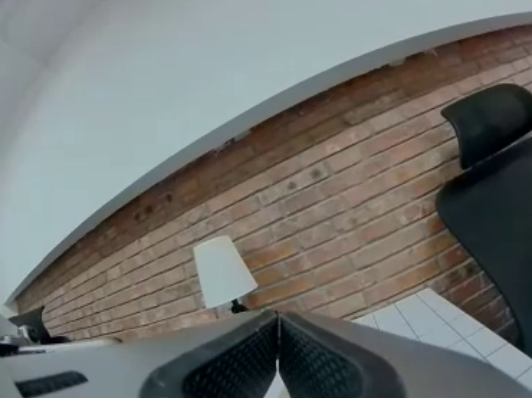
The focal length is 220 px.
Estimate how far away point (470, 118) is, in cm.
40.5
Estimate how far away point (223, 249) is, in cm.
58.8
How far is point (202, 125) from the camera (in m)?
0.622
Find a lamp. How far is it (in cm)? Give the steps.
Position in the image: (225, 278)
Endpoints: (200, 281), (248, 270)
Size in the image = sqrt((248 - 200)**2 + (281 - 270)**2) = 49 px
Real size ~ 13.5 cm
Distance from the camera = focal length * real size / size in the image = 220 * 13.5 / 49 = 60.6 cm
